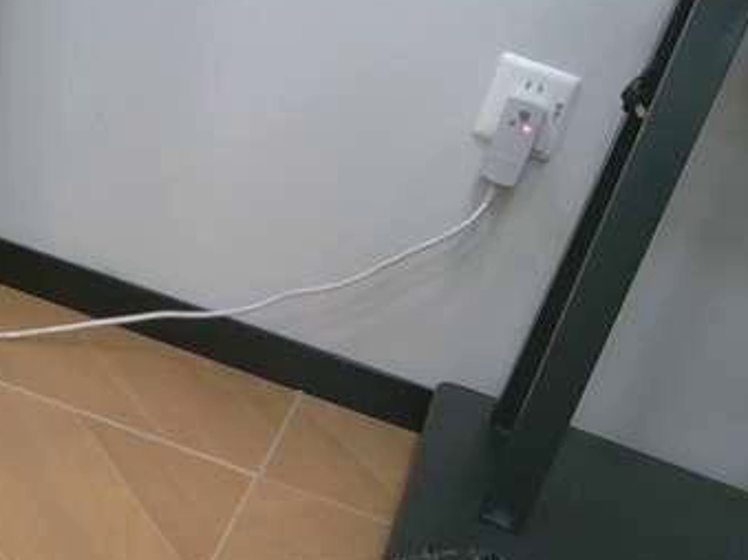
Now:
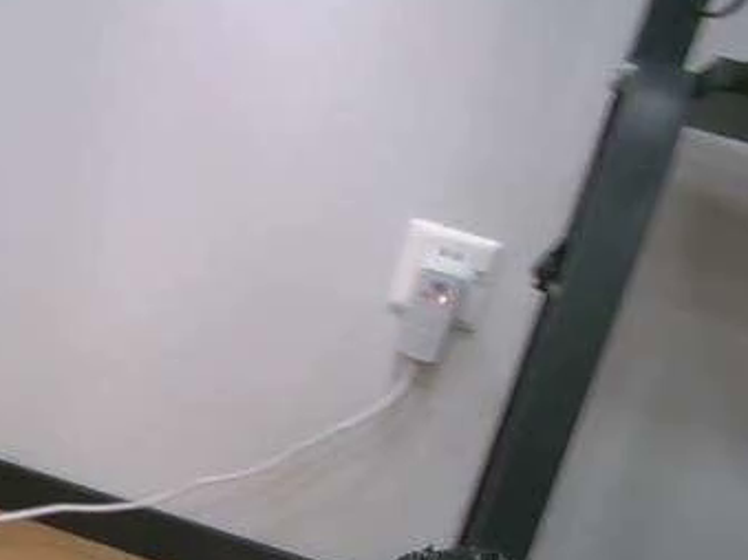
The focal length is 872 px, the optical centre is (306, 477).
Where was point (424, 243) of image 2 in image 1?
[512, 75]
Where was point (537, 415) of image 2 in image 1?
[627, 213]
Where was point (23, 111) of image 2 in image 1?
out of view
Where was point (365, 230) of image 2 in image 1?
[458, 61]
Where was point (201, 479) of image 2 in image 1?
[289, 294]
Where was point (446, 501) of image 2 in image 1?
[510, 319]
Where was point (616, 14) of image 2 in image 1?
out of view
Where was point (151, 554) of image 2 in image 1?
[238, 363]
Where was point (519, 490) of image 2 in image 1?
[606, 278]
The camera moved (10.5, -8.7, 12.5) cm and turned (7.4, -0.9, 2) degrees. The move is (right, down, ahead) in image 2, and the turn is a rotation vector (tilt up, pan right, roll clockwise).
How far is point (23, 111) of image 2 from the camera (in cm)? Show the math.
Same point in image 1: out of view, so can't triangulate
Depth by eye ≈ 85.3 cm
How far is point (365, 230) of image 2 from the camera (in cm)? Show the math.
Same point in image 1: (458, 61)
Lens distortion: small
Corrected for the turn = (458, 61) rotated by (-7.4, 0.9, -2) degrees = (452, 186)
Shift in x = 452 − 365 = 87 px
Pixels from centre = 452 − 306 = 146 px
Depth = (focal length × move right − pixels from centre × move ahead) ÷ shift = (872 × 10.5 − 146 × 12.5) ÷ 87 = (9156 − 1825) ÷ 87 = 7331 ÷ 87 = 84.3 cm
